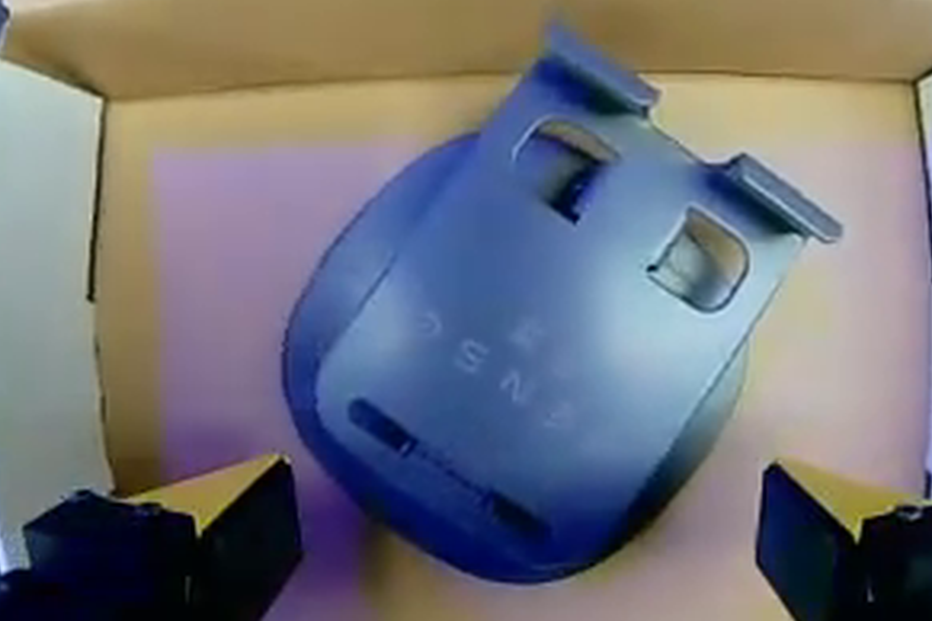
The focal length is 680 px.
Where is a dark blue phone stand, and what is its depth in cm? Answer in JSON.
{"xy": [526, 344], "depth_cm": 10.5}
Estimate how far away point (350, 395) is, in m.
0.106
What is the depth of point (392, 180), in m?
0.124
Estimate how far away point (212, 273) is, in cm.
12.5
